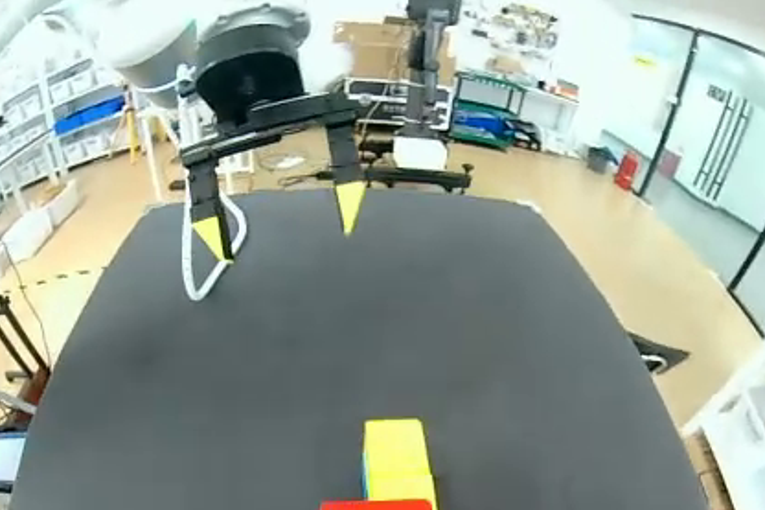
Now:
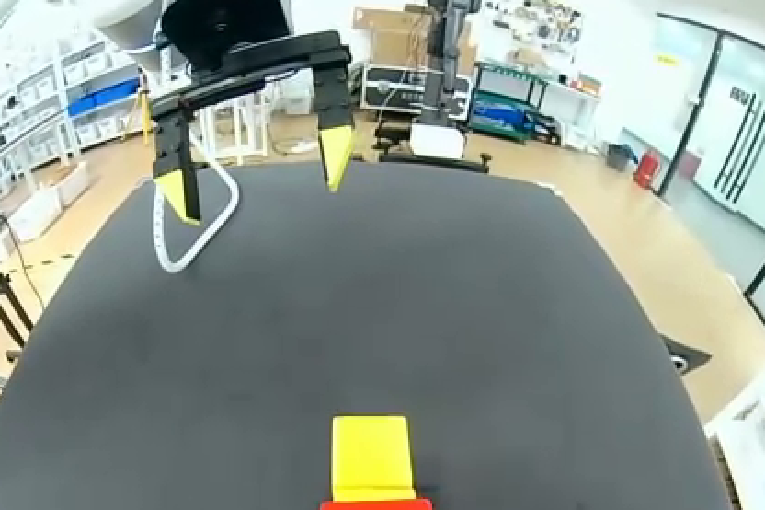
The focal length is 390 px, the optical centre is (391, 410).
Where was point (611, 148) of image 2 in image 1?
[591, 151]
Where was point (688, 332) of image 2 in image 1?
[671, 330]
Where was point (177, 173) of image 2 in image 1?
[213, 220]
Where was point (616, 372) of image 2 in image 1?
[593, 376]
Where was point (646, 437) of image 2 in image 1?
[621, 431]
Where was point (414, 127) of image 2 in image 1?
[397, 140]
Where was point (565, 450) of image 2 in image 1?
[549, 444]
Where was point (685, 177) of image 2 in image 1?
[665, 176]
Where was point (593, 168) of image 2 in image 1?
[574, 172]
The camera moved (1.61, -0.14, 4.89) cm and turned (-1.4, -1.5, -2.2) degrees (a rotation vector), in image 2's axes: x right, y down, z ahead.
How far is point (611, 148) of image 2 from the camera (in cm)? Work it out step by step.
Match in image 1: (591, 151)
Lens distortion: too large to triangulate
Depth ≈ 310.5 cm
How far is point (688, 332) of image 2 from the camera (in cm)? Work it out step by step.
Match in image 1: (671, 330)
Lens distortion: too large to triangulate
Depth ≈ 166.4 cm
